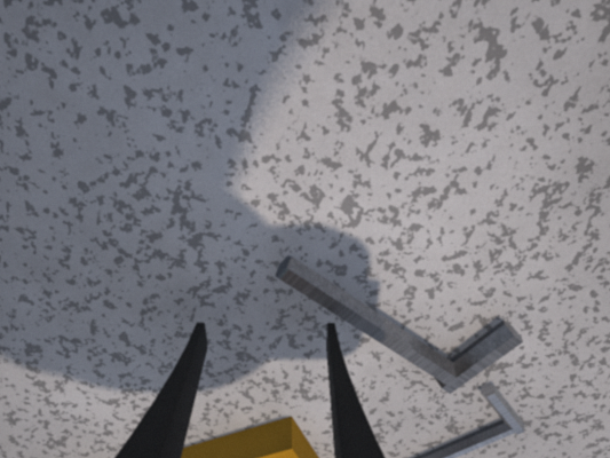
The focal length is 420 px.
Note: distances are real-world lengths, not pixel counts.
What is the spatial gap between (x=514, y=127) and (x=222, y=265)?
0.09 m

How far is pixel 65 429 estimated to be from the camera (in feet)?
0.51

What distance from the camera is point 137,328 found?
133 millimetres

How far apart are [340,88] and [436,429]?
0.432 feet

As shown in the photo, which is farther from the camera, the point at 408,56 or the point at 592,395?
the point at 592,395

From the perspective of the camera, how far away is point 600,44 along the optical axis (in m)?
0.10

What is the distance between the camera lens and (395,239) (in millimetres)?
121

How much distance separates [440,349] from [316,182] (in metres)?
0.07

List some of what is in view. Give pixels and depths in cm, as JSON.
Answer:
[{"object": "hex key", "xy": [397, 336], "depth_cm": 13.0}]

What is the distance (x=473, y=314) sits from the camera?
135 mm

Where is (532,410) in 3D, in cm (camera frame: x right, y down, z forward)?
(8.3, 6.6, 15.7)

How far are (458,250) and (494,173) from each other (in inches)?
0.94

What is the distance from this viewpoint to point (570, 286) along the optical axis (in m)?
0.13

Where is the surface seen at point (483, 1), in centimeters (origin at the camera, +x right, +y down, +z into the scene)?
(3.8, -4.9, 9.3)

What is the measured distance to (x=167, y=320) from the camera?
0.432 ft

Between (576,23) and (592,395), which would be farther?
(592,395)

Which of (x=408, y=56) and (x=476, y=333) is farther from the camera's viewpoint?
(x=476, y=333)

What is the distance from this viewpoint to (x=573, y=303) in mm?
134
